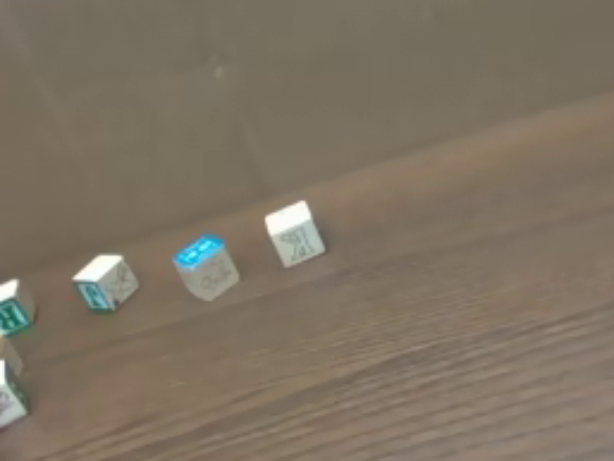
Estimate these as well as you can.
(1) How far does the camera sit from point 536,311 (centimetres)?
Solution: About 38.5 cm.
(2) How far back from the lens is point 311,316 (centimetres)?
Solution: Around 46.2 cm.
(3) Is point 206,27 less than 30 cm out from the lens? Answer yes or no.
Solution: No.
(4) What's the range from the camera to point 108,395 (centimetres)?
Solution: Around 47.3 cm.
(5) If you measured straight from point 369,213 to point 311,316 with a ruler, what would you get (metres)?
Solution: Somewhere around 0.116 m.
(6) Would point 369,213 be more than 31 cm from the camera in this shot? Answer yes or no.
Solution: Yes.
